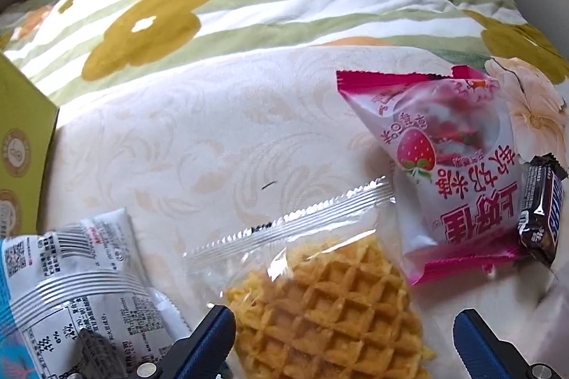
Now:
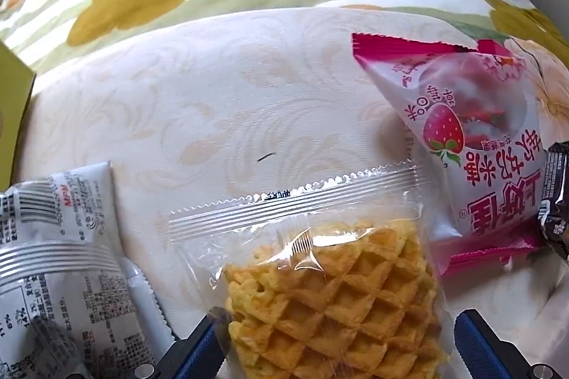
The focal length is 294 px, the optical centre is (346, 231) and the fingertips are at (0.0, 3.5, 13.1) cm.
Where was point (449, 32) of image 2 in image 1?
[430, 60]
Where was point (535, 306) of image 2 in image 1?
[524, 310]
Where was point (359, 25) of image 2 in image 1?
[347, 62]
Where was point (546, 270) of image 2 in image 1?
[533, 278]
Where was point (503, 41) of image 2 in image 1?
[483, 62]
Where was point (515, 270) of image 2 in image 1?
[500, 278]
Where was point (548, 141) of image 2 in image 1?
[530, 154]
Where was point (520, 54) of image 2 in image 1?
[500, 74]
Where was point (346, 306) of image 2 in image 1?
[322, 310]
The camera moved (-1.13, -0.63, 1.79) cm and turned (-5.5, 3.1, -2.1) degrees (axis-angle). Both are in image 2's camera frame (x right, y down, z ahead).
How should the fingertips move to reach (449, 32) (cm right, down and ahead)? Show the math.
In image 1: (430, 60)
Lens distortion: too large to triangulate
Estimated depth ≈ 14.7 cm
Right of the camera ≈ 6.6 cm
Down from the camera ≈ -12.7 cm
Offset = (right, down, depth) − fingertips = (6.6, -12.7, 14.7) − (0.0, 3.5, 13.1) = (6.6, -16.2, 1.6) cm
Between the fingers? no
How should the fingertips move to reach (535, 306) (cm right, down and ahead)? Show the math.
In image 1: (524, 310)
Lens distortion: too large to triangulate
Estimated depth ≈ 13.8 cm
Right of the camera ≈ 10.7 cm
Down from the camera ≈ 4.3 cm
Offset = (right, down, depth) − fingertips = (10.7, 4.3, 13.8) − (0.0, 3.5, 13.1) = (10.7, 0.8, 0.7) cm
Between the fingers? no
